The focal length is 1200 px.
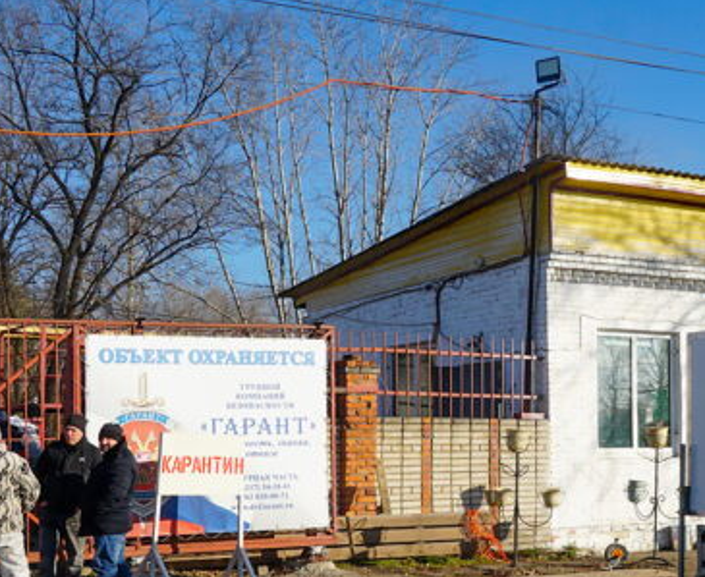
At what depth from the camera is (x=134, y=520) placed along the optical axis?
12.6 m

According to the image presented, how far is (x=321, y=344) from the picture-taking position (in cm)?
1368

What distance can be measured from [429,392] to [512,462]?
157 centimetres

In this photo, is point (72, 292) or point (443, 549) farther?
point (72, 292)

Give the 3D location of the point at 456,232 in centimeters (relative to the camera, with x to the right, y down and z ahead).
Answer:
(161, -87, 1858)

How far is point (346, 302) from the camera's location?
22.2 m

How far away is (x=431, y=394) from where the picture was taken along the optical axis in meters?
15.3

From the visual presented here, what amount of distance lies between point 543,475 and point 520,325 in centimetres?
217

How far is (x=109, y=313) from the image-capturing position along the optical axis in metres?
36.1

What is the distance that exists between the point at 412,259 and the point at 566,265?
388cm

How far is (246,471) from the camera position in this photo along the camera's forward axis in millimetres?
12967

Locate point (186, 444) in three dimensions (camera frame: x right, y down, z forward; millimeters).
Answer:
(-1703, 1609, 12419)

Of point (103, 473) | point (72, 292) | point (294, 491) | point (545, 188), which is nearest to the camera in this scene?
point (103, 473)

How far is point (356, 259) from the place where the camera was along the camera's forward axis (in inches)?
834

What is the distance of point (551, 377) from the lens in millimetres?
16225

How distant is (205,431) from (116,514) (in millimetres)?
2028

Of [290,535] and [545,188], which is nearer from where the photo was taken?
[290,535]

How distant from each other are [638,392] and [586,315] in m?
1.50

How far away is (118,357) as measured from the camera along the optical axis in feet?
41.2

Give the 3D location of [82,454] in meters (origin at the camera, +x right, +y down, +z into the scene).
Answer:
(-2.56, 1.58, 11.50)

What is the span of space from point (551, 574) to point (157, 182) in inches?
852

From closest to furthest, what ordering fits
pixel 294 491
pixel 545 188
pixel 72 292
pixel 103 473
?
pixel 103 473 → pixel 294 491 → pixel 545 188 → pixel 72 292

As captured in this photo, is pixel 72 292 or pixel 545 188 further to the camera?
pixel 72 292
